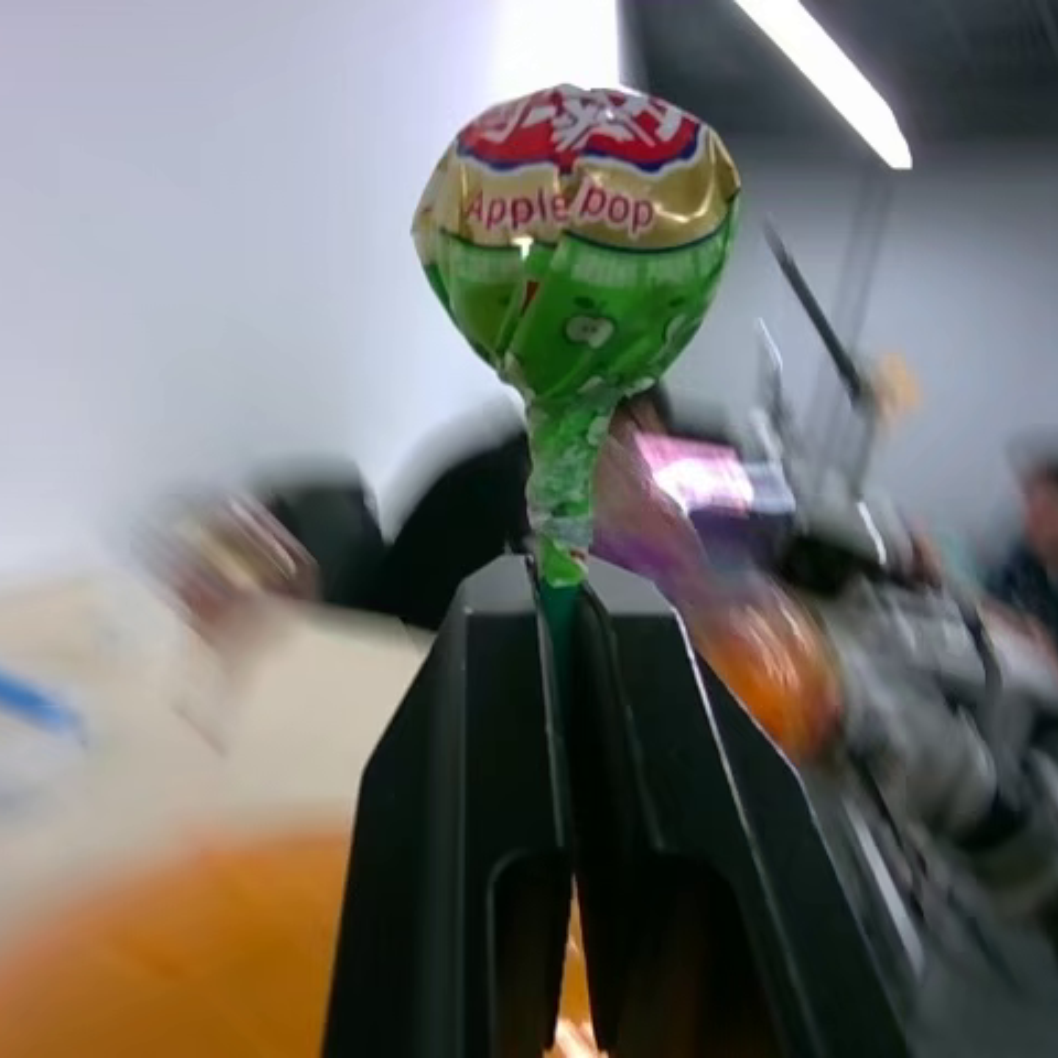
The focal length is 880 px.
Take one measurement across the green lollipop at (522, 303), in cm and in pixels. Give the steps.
Real size ≈ 3.2 cm
Opposite edges: (417, 253), (666, 371)
Apparent size = √((666 - 417)² + (371 - 253)²) = 276 px
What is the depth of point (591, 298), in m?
0.085
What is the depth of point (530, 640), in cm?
7.3
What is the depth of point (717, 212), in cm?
9.3
